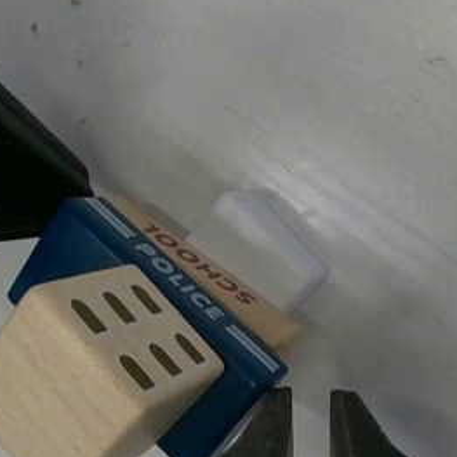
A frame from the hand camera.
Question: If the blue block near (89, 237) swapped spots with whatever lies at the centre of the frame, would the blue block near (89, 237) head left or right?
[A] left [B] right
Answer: [B]

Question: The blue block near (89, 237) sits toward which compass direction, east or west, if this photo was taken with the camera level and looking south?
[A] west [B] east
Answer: [B]

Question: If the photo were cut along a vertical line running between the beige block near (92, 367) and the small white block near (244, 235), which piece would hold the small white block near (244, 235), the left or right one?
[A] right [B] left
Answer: [A]

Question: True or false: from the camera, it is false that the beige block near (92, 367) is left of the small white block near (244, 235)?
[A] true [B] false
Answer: [B]

